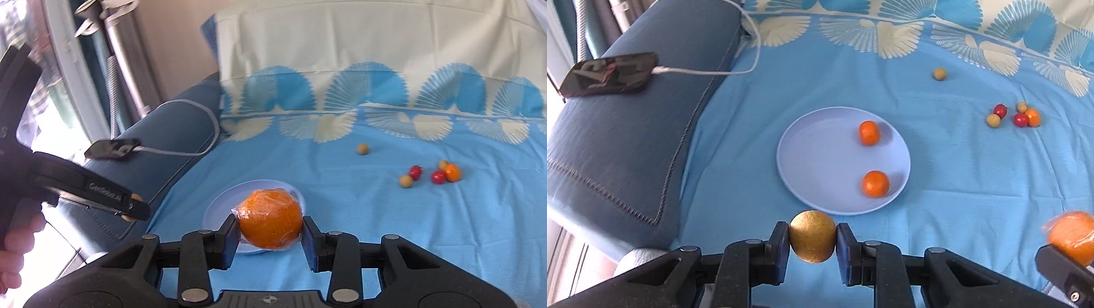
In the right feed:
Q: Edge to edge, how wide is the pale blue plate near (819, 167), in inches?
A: 7.9 inches
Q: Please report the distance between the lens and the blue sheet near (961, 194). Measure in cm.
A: 41.5 centimeters
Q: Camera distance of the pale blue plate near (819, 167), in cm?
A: 44.4 centimeters
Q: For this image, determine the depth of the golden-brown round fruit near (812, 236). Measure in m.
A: 0.128 meters
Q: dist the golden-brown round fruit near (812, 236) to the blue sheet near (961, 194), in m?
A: 0.368 meters
